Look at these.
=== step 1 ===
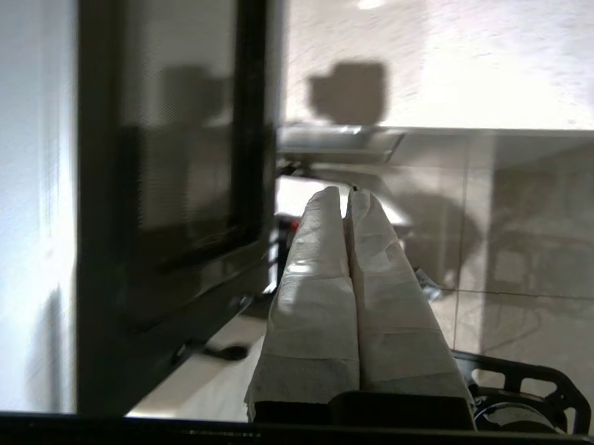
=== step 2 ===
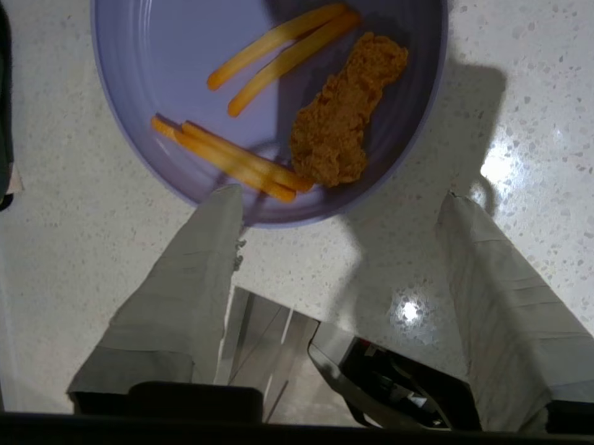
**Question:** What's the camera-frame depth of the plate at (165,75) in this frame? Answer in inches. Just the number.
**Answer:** 9.2

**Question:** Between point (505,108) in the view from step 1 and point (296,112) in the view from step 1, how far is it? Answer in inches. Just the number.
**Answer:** 7.0

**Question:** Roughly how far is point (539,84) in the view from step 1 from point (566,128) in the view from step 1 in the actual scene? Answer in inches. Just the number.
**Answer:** 1.7

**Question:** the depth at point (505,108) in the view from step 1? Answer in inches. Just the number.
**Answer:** 13.1

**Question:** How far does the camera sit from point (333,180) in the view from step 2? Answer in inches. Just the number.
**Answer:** 8.5

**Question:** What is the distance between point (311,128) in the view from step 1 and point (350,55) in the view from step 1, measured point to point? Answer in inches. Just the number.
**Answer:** 2.8

